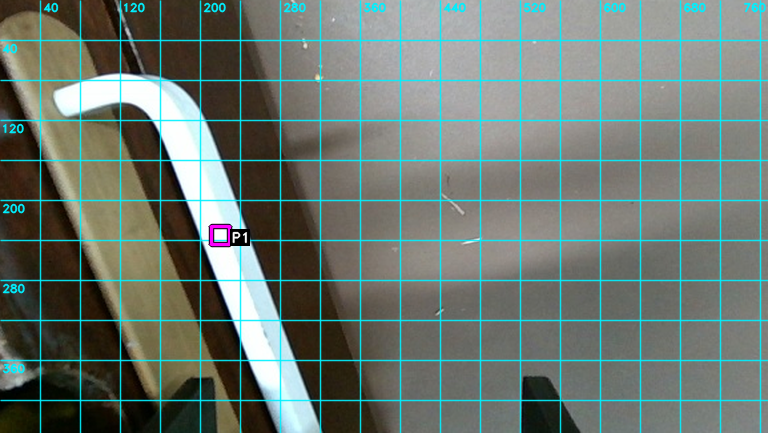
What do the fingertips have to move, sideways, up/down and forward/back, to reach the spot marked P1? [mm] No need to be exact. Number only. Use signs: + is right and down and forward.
(-38, -53, -23)
